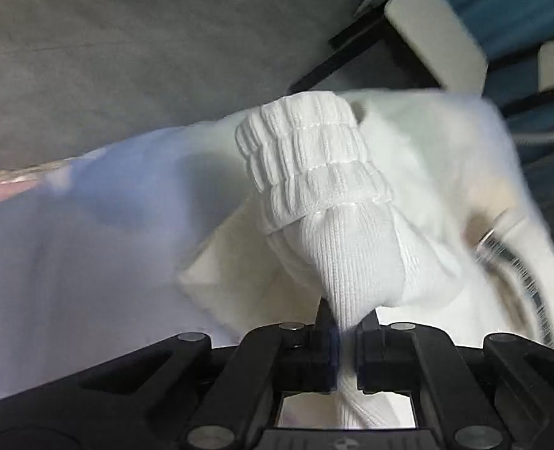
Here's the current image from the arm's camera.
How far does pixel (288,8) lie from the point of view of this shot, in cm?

About 144.8 centimeters.

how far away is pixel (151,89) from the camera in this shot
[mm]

About 1072 millimeters.

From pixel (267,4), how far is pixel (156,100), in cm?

About 58.9 centimeters.

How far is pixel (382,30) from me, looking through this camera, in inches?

About 42.2 inches.

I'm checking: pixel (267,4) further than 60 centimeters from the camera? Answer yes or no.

Yes.

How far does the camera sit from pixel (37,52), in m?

About 0.912 meters.

